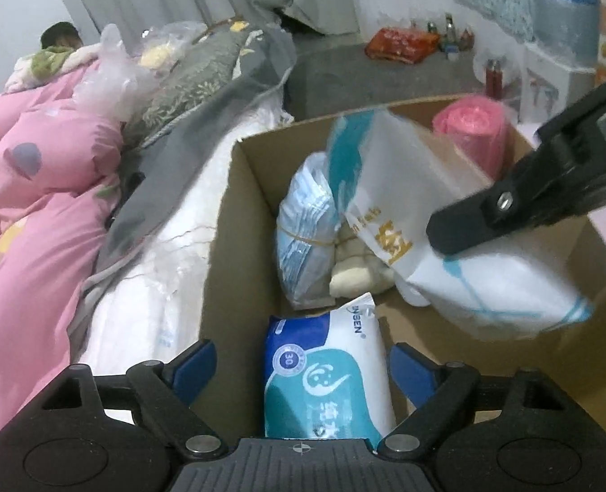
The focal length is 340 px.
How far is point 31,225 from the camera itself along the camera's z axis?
335 millimetres

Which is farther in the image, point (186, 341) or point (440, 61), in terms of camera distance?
point (440, 61)

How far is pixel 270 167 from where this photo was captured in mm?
285

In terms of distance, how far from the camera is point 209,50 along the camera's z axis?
621 millimetres

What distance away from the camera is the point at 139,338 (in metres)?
0.22

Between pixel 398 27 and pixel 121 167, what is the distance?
2.06 m

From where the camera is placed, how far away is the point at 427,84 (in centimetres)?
142.9

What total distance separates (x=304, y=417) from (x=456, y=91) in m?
1.60

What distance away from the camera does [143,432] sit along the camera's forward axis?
0.190ft

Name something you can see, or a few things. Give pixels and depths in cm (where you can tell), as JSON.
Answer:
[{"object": "open cardboard box", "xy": [230, 223], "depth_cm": 21.9}, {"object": "blue-and-white wipes pack", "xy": [329, 376], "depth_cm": 17.7}, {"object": "white plastic pouch", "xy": [500, 284]}]

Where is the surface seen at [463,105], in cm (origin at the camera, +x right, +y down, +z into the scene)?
(11.9, -10.6, 21.5)

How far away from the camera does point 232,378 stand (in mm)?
166

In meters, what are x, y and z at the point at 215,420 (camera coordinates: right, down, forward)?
(-0.041, 0.080, 0.137)

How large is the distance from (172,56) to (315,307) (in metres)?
0.68

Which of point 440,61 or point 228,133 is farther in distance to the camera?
point 440,61

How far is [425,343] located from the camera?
22.6cm

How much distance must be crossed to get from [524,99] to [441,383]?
4.469ft

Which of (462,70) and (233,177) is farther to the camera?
(462,70)
